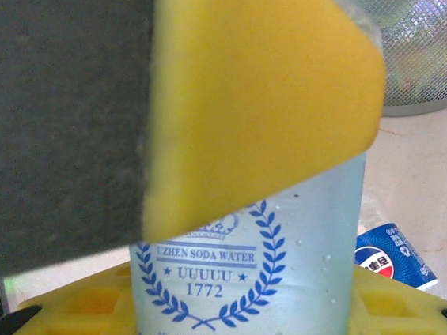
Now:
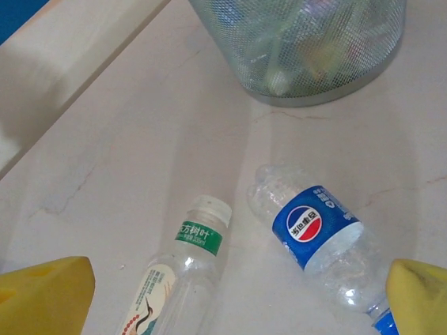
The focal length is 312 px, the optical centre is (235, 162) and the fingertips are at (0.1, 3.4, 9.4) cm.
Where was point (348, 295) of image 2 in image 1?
out of view
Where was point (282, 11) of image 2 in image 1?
[389, 5]
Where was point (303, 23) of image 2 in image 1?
[411, 23]
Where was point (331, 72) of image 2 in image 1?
[421, 83]
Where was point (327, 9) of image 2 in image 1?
out of view
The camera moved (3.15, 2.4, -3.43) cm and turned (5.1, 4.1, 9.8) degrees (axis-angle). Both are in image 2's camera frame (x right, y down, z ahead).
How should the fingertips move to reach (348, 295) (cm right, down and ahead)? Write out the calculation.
Same point in image 1: out of view, so can't triangulate
Depth by eye ≈ 20.2 cm
Right of the camera = (x - centre x) * depth / focal length = (348 - 235) * 20.2 / 312 = 7.3 cm
Down from the camera = (y - centre y) * depth / focal length = (295 - 162) * 20.2 / 312 = 8.6 cm
Offset = (right, down, depth) - fingertips = (7.3, 8.6, 20.2) - (0.1, 3.4, 9.4) = (7.2, 5.2, 10.8) cm
Between the fingers? no
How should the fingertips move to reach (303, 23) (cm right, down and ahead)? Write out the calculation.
Same point in image 1: (411, 23)
Lens distortion: small
Corrected for the turn = (411, 23) rotated by (-5.1, -4.1, -9.8) degrees = (355, 35)
Parallax in x = 355 - 303 = 52 px
Pixels from centre = 355 - 235 = 120 px
Depth = (focal length * move right - pixels from centre * move ahead) / parallax = (312 * 3.15 - 120 * (-3.43)) / 52 = (982.8 - (-411.6)) / 52 = 1394.4 / 52 = 26.8 cm
Right of the camera = (x - centre x) * depth / focal length = (303 - 235) * 26.8 / 312 = 5.8 cm
Down from the camera = (y - centre y) * depth / focal length = (23 - 162) * 26.8 / 312 = -11.9 cm
Offset = (right, down, depth) - fingertips = (5.8, -11.9, 26.8) - (0.1, 3.4, 9.4) = (5.7, -15.3, 17.4) cm
Between the fingers? no
